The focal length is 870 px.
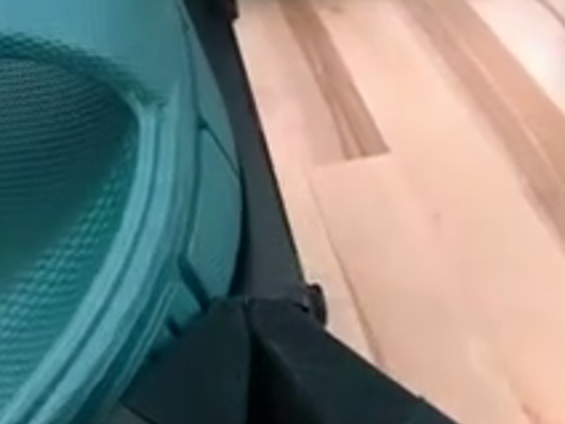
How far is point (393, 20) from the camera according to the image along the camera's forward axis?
0.553 metres

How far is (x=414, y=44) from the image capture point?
529 millimetres

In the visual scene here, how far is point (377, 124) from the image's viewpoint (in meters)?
0.465

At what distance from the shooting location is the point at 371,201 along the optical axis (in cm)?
41.5

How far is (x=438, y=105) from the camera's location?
1.558 feet

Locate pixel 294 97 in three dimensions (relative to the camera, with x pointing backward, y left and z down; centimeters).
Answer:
(-49.0, -0.5, -6.5)

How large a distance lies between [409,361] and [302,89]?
8.12 inches

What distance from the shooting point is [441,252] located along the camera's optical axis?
0.384 metres

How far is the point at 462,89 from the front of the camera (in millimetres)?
486

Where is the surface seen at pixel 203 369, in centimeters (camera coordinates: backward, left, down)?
(-8.1, 0.8, 1.5)

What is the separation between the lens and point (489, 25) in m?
0.540

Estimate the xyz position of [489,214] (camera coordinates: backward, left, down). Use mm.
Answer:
(-402, -90, 1)

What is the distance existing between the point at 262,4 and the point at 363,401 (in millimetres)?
534

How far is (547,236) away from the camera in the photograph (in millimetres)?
390

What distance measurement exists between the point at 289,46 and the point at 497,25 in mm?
125
